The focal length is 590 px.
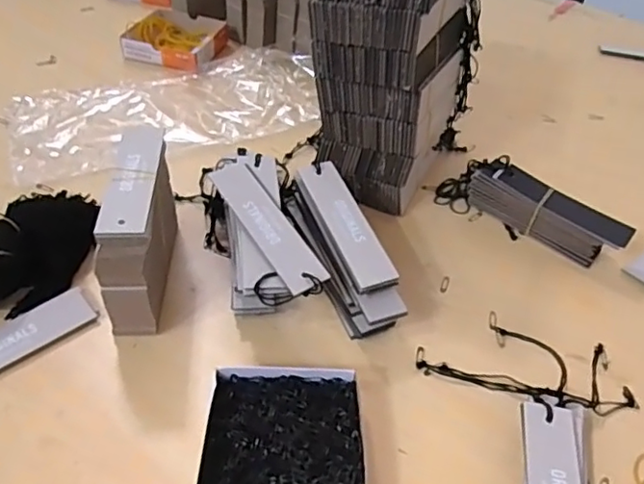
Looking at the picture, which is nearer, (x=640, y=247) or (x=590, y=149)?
(x=640, y=247)

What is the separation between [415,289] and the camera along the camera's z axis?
1.630 feet

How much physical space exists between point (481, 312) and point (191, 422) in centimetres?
24.3

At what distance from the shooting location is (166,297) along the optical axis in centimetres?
47.7

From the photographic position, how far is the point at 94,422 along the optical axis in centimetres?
40.4

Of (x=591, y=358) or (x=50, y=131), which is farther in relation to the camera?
(x=50, y=131)

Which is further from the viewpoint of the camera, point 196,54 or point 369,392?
point 196,54

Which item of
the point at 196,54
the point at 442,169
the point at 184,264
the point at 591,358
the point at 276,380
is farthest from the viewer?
the point at 196,54

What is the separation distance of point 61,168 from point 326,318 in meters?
0.317

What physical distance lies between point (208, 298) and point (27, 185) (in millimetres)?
226

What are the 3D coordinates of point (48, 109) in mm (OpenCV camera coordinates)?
(-299, -146, 644)

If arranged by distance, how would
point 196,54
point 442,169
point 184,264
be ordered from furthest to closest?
point 196,54, point 442,169, point 184,264

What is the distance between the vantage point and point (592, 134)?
2.262ft

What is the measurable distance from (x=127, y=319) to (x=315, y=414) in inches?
6.04

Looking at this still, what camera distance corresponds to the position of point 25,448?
0.386m

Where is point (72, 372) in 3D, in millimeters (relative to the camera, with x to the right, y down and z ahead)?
(-178, 93, 427)

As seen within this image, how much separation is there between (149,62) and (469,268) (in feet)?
1.586

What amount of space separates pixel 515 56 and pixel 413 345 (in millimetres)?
549

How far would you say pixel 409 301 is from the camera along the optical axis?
1.597 ft

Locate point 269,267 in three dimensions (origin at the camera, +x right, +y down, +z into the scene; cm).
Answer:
(-3.8, 1.8, 41.9)

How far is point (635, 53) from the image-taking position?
869 millimetres

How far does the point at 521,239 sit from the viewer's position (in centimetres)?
54.9

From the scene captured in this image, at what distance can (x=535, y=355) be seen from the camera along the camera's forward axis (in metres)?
0.453
